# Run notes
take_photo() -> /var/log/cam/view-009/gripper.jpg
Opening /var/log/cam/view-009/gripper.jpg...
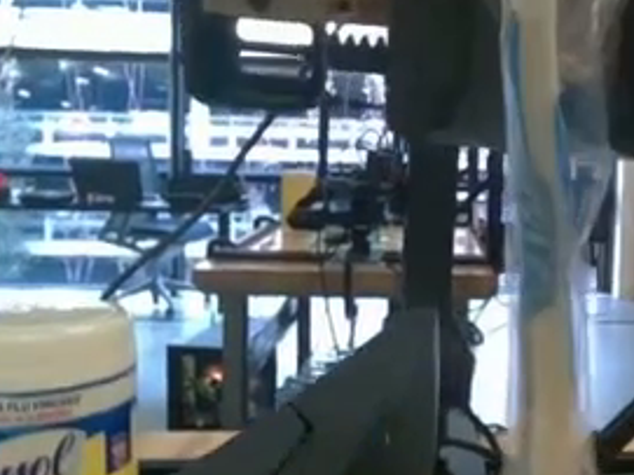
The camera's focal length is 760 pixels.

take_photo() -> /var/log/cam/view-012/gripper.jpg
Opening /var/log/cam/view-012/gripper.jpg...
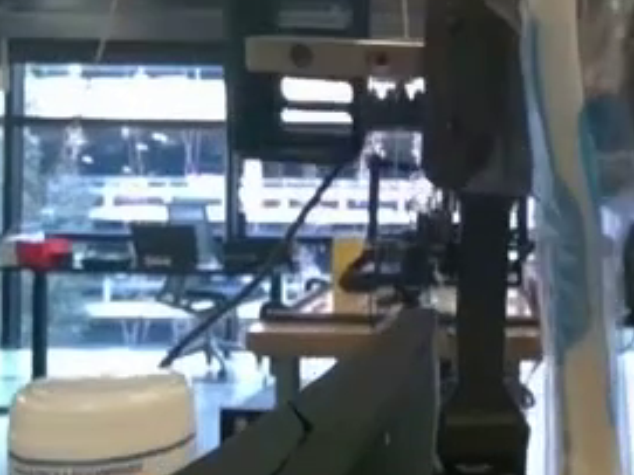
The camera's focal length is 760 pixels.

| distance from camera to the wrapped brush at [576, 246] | 0.3 ft. |
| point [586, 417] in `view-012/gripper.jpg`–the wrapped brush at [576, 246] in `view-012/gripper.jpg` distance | 0.1 ft. |
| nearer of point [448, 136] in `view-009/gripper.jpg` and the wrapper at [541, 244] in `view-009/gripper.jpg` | The wrapper at [541, 244] in `view-009/gripper.jpg`. |
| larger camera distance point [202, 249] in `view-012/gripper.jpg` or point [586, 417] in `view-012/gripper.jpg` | Point [202, 249] in `view-012/gripper.jpg`. |
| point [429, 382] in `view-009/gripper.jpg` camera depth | 0.3 ft. |
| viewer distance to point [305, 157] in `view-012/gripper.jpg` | 0.7 ft. |
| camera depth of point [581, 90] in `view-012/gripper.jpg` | 0.3 ft. |
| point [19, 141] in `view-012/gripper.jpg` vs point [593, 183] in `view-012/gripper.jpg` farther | Point [19, 141] in `view-012/gripper.jpg`. |
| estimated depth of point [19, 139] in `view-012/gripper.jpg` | 16.4 ft. |
